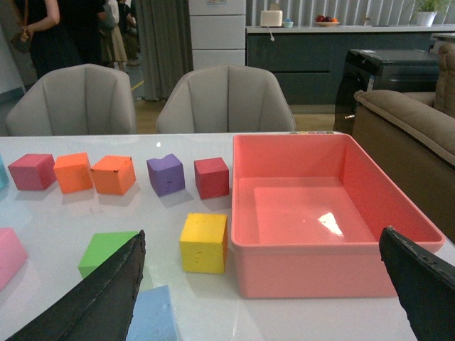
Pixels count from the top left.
Measured left/right from the fingertips, the darker blue block seen at x=153, y=315 sits 0.085m to the left.
The forward offset of the darker blue block seen at x=153, y=315 from the gripper's fingertips along the gripper's pointing direction is 0.101m.
In the end effector's frame, the darker blue block seen at x=153, y=315's up/down displacement from the approach line is 0.201m down.
